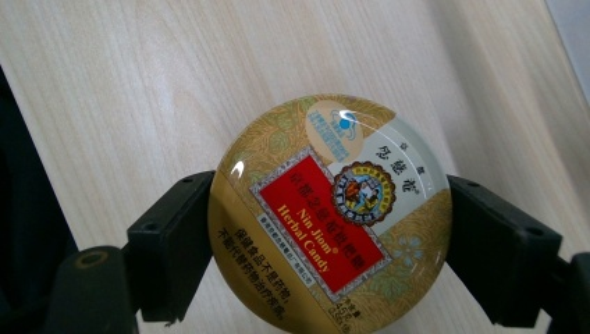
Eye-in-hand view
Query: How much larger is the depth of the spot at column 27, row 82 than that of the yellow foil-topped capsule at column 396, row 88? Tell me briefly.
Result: There isn't a yellow foil-topped capsule in this view.
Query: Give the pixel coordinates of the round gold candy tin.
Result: column 331, row 215
